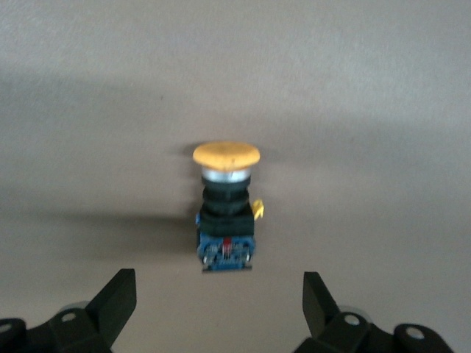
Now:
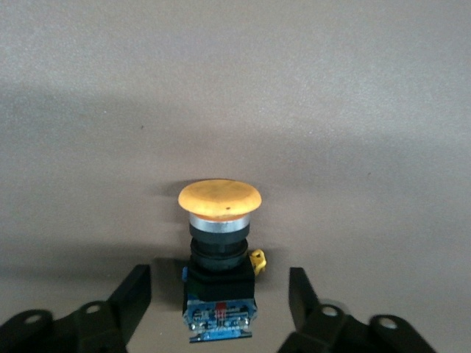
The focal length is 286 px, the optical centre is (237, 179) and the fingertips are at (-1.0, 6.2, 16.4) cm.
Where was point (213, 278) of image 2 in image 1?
[220, 219]
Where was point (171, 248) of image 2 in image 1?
[186, 200]
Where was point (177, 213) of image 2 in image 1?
[192, 170]
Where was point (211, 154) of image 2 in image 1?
[218, 121]
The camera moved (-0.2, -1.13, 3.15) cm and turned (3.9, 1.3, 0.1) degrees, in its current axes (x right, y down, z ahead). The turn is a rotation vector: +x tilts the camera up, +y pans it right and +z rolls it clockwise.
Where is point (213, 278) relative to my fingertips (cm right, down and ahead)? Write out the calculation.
Same point in image 1: (220, 219)
Lens distortion: small
Without the rotation = (220, 219) rotated by (-3.9, -1.3, -0.1) degrees = (213, 239)
Shift in y = 239 − 278 = -39 px
Pixels from centre = 239 − 179 = 60 px
Depth = (focal length × move down − pixels from centre × move ahead) ÷ shift = (286 × (-1.13) − 60 × 3.15) ÷ (-39) = (-323.18 − 189) ÷ (-39) = -512.18 ÷ (-39) = 13.1 cm
Right of the camera = (x − centre x) × depth ÷ focal length = (213 − 237) × 13.1 ÷ 286 = -1.1 cm
Down from the camera = (y − centre y) × depth ÷ focal length = (278 − 179) × 13.1 ÷ 286 = 4.5 cm
Offset = (right, down, depth) − fingertips = (-1.1, 4.5, 13.1) − (-1.0, 6.2, 16.4) = (-0.1, -1.7, -3.3) cm
Between the fingers? no
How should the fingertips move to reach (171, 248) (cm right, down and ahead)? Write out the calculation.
Same point in image 1: (186, 200)
Lens distortion: small
Without the rotation = (186, 200) rotated by (-3.9, -1.3, -0.1) degrees = (179, 220)
Shift in y = 220 − 248 = -28 px
Pixels from centre = 220 − 179 = 41 px
Depth = (focal length × move down − pixels from centre × move ahead) ÷ shift = (286 × (-1.13) − 41 × 3.15) ÷ (-28) = (-323.18 − 129.15) ÷ (-28) = -452.33 ÷ (-28) = 16.2 cm
Right of the camera = (x − centre x) × depth ÷ focal length = (171 − 237) × 16.2 ÷ 286 = -3.7 cm
Down from the camera = (y − centre y) × depth ÷ focal length = (248 − 179) × 16.2 ÷ 286 = 3.9 cm
Offset = (right, down, depth) − fingertips = (-3.7, 3.9, 16.2) − (-1.0, 6.2, 16.4) = (-2.7, -2.3, -0.2) cm
Between the fingers? no
